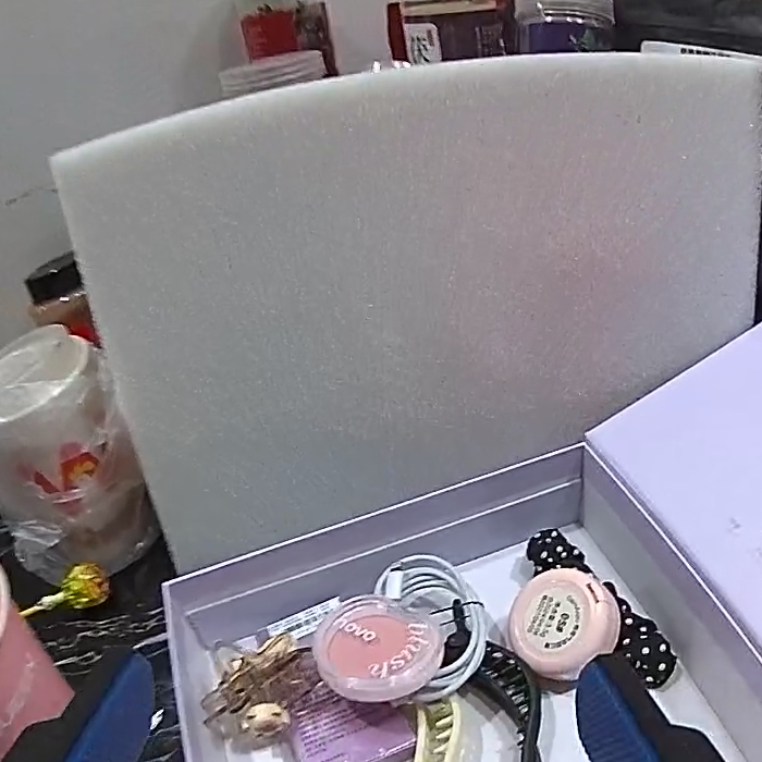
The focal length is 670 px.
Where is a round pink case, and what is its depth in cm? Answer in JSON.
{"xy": [564, 623], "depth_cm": 27.5}
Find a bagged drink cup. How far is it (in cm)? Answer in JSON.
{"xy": [47, 441], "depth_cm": 32.6}
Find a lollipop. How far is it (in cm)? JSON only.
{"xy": [80, 585], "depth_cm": 35.9}
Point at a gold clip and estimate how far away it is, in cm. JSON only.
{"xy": [248, 686], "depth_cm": 27.2}
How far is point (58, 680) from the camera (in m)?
0.241
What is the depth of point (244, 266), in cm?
28.8
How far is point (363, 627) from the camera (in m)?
0.279
